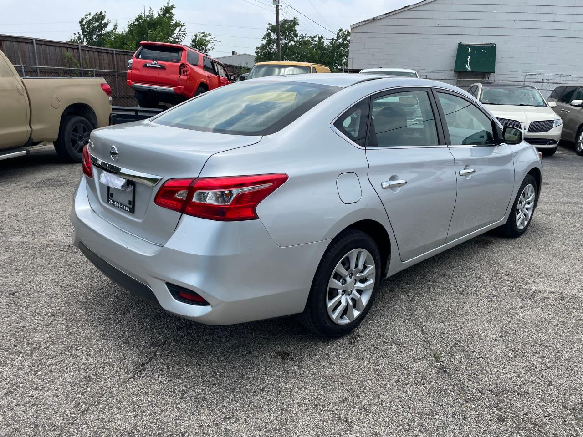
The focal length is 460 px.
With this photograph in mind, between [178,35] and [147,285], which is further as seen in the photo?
[178,35]

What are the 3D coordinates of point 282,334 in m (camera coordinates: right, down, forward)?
(-0.06, 0.73, 2.94)

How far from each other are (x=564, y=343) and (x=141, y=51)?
1267 cm

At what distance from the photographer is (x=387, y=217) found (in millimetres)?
2906

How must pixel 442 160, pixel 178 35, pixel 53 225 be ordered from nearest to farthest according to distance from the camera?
pixel 442 160, pixel 53 225, pixel 178 35

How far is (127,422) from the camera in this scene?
84.5 inches

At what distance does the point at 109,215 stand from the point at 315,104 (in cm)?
139

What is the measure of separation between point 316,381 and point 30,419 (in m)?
1.38

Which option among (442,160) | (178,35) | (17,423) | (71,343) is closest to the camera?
(17,423)

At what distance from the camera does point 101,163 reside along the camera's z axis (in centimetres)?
275

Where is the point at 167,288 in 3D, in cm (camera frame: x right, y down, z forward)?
(-62, 35, 234)

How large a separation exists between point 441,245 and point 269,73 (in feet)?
30.8

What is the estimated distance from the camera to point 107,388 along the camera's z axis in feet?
7.76

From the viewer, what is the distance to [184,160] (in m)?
2.27

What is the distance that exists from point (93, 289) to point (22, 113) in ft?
14.0

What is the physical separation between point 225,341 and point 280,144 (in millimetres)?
1250

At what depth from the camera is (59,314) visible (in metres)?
3.03

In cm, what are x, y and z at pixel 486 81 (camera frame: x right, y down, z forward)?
(881, -617, 2095)

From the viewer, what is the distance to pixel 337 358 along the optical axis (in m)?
2.70

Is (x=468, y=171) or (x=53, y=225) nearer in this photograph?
(x=468, y=171)

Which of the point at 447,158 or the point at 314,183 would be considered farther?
the point at 447,158

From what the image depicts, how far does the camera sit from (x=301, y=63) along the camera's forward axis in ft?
39.6

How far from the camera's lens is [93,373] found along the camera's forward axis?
2473mm
